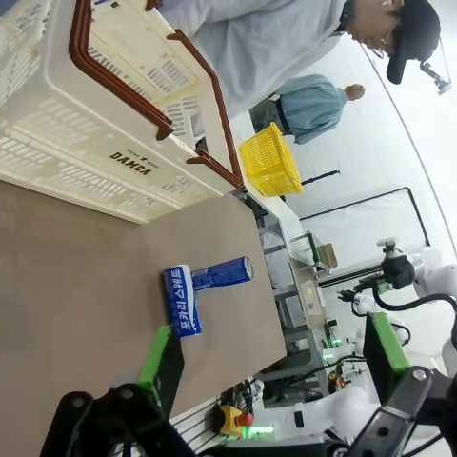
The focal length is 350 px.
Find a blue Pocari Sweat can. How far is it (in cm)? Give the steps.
Position in the image: (177, 276)
Endpoints: (174, 267), (189, 335)
Size in the image = sqrt((189 - 174)^2 + (335 - 267)^2) = 70 px
Actual size ≈ 12.6 cm
Depth = focal length * actual size / size in the image = 350 * 12.6 / 70 = 63.0 cm
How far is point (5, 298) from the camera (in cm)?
30.3
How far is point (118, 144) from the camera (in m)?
0.349
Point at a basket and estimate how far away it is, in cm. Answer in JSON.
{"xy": [269, 167], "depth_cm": 155.8}
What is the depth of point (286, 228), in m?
2.860
